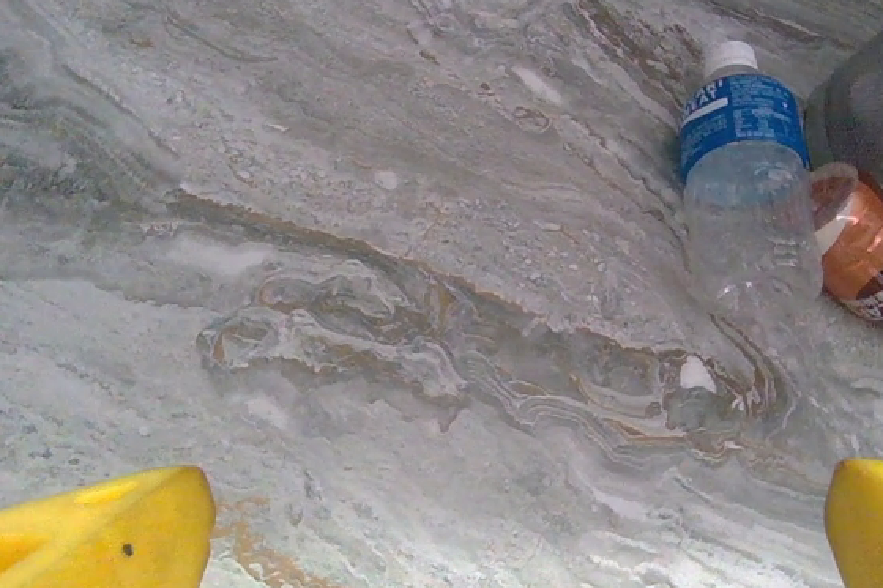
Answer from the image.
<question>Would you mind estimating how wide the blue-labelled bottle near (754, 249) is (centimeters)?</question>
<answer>6 centimeters</answer>
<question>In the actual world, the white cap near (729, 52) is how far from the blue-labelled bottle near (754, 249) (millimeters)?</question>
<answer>138 millimeters</answer>
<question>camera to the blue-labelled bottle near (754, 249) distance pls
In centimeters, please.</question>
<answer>29 centimeters</answer>
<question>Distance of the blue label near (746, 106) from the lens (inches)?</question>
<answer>13 inches</answer>
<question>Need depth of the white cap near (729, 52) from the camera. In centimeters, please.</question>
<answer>36 centimeters</answer>
